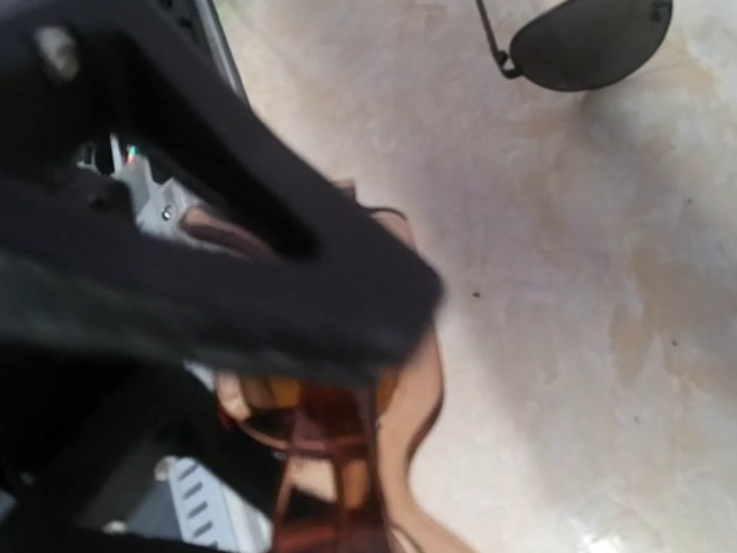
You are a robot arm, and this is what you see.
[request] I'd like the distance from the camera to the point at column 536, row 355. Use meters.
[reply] I'd say 0.246m.
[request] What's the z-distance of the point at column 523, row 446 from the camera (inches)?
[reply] The point at column 523, row 446 sits about 9.5in away.
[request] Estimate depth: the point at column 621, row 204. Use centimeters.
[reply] That's 24.0cm.
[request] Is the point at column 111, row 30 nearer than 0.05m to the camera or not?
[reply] No.
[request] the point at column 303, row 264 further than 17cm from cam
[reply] No.
